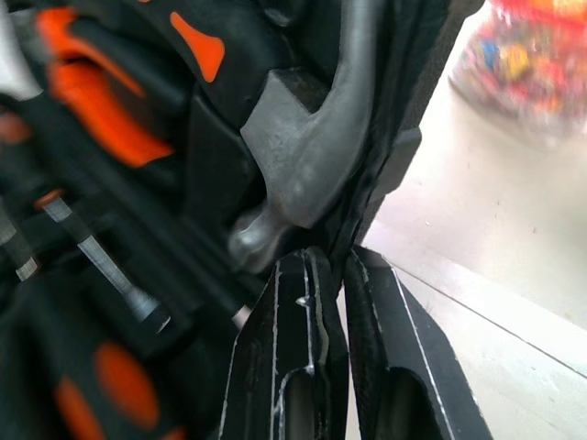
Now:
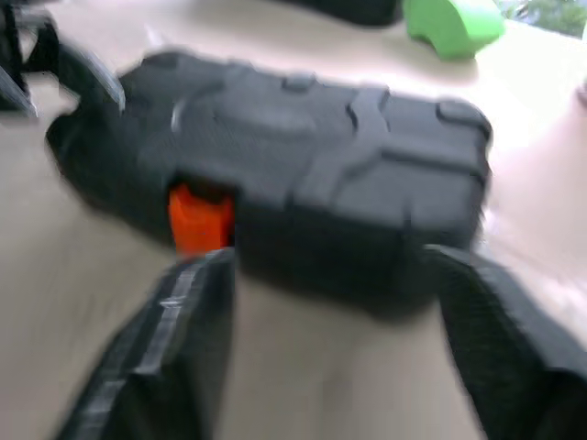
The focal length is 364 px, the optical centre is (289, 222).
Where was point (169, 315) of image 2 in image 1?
on the gripper
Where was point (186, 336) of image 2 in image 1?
on the gripper
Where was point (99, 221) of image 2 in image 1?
out of view
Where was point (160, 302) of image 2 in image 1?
on the gripper
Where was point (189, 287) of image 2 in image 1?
on the gripper
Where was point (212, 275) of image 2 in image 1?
on the gripper
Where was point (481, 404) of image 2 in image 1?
on the gripper
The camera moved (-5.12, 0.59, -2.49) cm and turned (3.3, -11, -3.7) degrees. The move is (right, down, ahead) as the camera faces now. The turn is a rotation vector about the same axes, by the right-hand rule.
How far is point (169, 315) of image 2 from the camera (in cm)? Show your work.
Match in image 1: it moves with the camera, so can't triangulate
Depth by eye ~ 6.1 cm
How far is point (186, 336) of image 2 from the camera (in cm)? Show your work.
Match in image 1: it moves with the camera, so can't triangulate
Depth by eye ~ 6.0 cm
